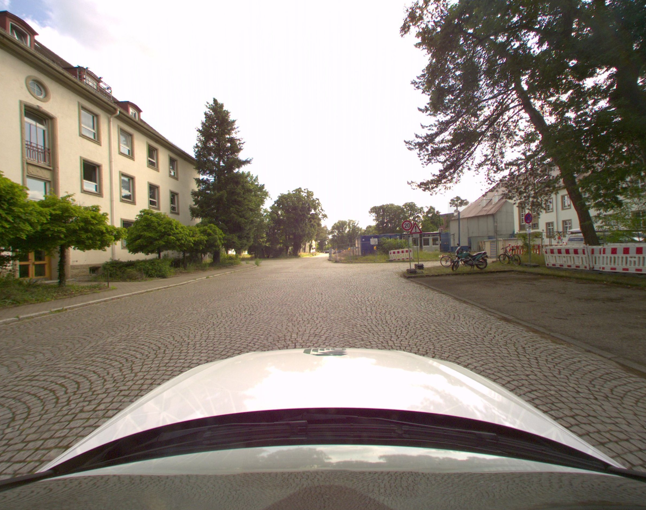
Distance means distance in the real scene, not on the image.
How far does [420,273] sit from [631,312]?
350 inches

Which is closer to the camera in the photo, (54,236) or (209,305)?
(209,305)

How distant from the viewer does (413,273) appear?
14.5 metres

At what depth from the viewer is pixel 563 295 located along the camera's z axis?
24.4 ft

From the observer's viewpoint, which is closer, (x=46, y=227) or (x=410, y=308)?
(x=410, y=308)

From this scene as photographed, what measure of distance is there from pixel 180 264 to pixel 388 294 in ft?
71.6

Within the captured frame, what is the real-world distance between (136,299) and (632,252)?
59.4 ft

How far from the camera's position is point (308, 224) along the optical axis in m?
70.2

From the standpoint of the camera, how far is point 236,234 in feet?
86.9

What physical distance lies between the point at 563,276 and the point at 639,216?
11.1 metres

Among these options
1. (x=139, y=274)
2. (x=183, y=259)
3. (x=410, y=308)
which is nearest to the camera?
(x=410, y=308)

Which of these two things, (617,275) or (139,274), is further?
(139,274)

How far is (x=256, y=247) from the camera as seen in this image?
59707 mm

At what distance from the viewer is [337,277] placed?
47.2 feet

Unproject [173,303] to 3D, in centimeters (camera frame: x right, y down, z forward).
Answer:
(-464, 148, 810)

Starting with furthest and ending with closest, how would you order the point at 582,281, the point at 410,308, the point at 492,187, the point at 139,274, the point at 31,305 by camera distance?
the point at 492,187, the point at 139,274, the point at 582,281, the point at 31,305, the point at 410,308

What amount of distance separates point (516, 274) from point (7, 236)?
18775 millimetres

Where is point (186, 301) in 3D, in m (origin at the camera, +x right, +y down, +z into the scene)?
(-4.33, 1.45, 8.32)

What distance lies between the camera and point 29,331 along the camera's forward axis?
585 centimetres

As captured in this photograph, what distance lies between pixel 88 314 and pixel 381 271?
14.4m

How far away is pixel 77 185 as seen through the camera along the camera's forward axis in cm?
1597

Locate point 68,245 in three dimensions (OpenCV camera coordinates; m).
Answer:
(-10.06, -0.39, 10.26)

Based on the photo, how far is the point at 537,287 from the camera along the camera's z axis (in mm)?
8774
